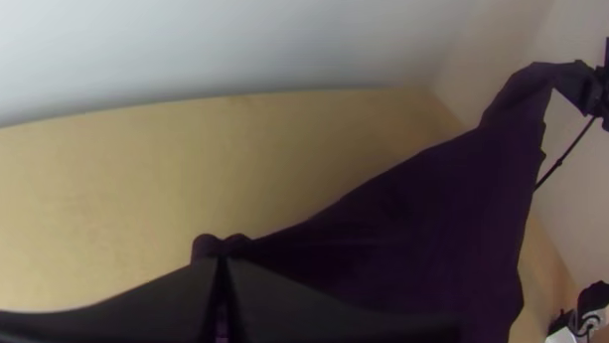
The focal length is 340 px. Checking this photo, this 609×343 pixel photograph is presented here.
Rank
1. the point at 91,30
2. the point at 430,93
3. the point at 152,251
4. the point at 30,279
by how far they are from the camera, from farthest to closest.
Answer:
the point at 430,93
the point at 91,30
the point at 152,251
the point at 30,279

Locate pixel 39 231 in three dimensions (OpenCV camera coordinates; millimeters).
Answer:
(-267, 63, 270)

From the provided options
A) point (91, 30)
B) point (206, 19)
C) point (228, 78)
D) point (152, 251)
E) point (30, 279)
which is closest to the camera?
point (30, 279)

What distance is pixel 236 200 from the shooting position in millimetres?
408

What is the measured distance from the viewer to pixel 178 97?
59.9 centimetres

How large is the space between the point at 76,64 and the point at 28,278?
0.350 meters

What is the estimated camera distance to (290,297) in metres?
0.065

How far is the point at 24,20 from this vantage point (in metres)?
0.324

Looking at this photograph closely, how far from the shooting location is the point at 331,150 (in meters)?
0.548

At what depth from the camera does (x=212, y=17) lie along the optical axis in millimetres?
515

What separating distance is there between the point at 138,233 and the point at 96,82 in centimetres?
30.8

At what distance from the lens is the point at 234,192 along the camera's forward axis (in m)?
0.415

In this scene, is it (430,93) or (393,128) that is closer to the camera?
(393,128)

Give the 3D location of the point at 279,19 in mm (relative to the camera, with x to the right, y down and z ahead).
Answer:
(-35, -284, 599)

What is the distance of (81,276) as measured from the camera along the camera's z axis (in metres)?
0.265

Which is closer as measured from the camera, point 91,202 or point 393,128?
point 91,202

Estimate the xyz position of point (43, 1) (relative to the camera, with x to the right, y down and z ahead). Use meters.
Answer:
(-0.341, -0.244, 0.326)

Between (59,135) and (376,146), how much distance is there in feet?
1.672

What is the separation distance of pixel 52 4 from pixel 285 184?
1.377 feet

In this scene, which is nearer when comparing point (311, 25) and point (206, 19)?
point (206, 19)

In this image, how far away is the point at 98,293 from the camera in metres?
0.263

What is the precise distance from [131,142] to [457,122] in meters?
0.804

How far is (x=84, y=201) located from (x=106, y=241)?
0.058 meters
